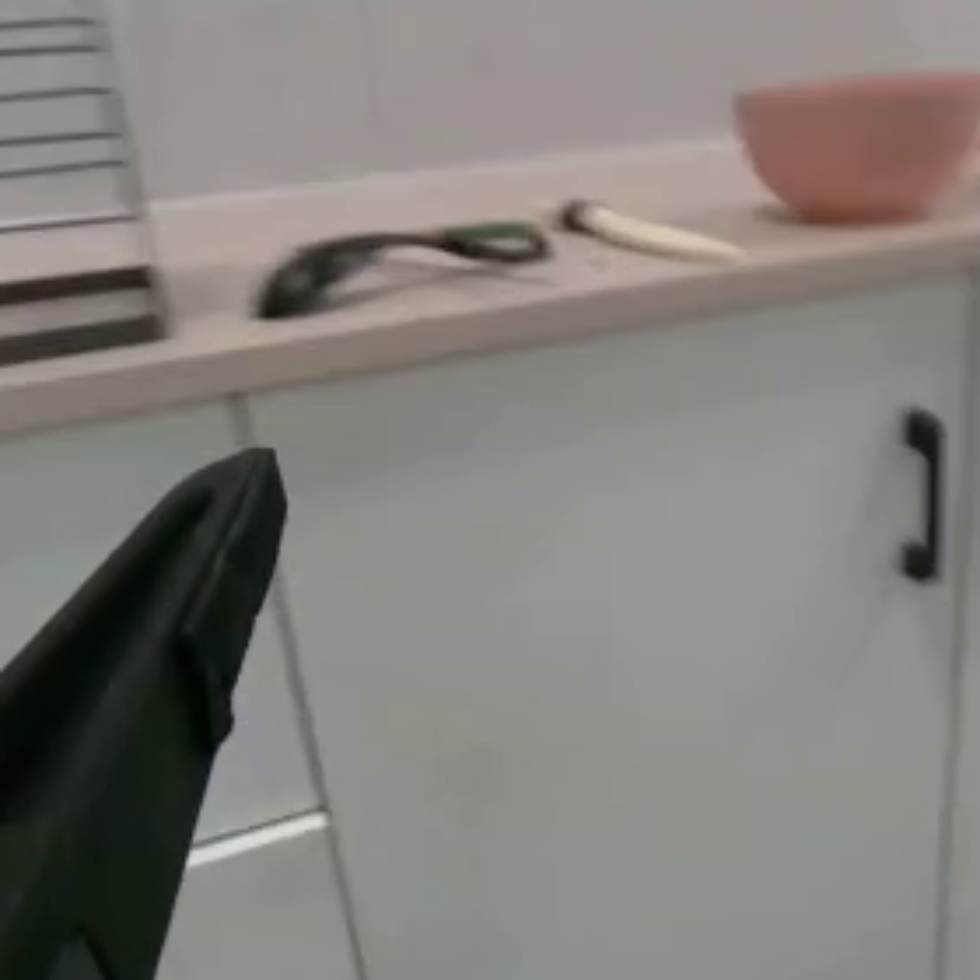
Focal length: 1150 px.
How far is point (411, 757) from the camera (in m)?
0.598
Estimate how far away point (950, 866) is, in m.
0.809
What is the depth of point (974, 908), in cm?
83.4
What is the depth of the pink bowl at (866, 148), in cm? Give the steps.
Real size ≈ 12.8 cm
Edges: (747, 148), (971, 148)
Size in pixels = 971 − 747 = 224 px
Depth = focal length × real size ÷ size in pixels = 1150 × 12.8 ÷ 224 = 65.7 cm
